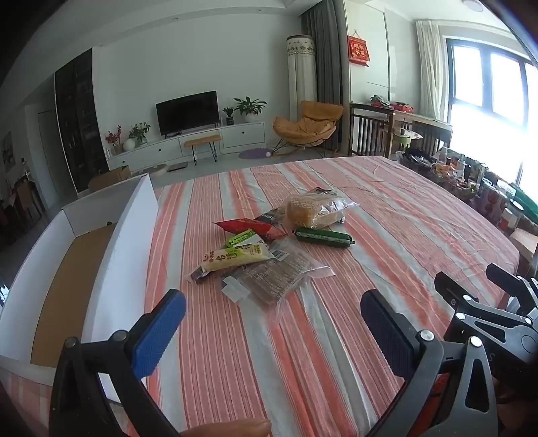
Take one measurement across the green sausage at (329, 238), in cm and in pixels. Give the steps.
Real size ≈ 10.7 cm
Endpoints: (294, 231), (354, 243)
Size in the image = √((354 - 294)² + (243 - 231)²) = 61 px
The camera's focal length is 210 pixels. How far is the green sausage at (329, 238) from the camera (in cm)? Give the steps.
Depth = focal length · real size / size in the image = 210 · 10.7 / 61 = 36.8 cm
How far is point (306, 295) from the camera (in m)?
0.267
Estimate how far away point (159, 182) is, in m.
2.116
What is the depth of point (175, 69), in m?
1.938
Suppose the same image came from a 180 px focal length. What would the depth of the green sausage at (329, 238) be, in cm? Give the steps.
Depth = focal length · real size / size in the image = 180 · 10.7 / 61 = 31.6 cm
